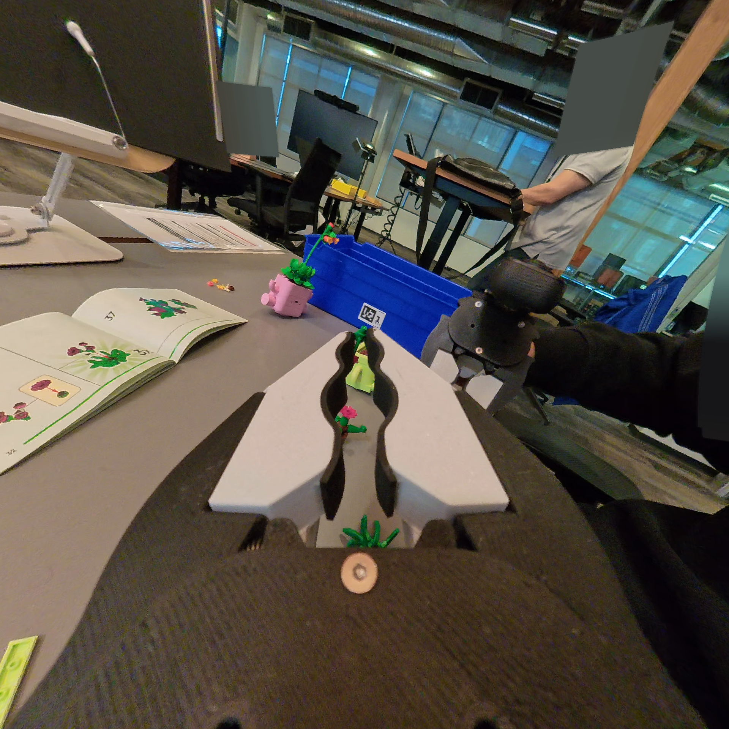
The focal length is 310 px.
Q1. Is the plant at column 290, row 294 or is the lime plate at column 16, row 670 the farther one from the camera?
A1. The plant.

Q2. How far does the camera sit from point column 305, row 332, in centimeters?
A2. 43.0 cm.

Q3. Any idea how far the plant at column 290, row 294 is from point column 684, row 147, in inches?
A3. 226.7 in.

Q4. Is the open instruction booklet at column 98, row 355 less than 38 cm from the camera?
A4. Yes.

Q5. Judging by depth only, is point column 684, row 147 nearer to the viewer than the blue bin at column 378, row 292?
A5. No.

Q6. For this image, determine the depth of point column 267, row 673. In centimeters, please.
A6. 4.0 cm.

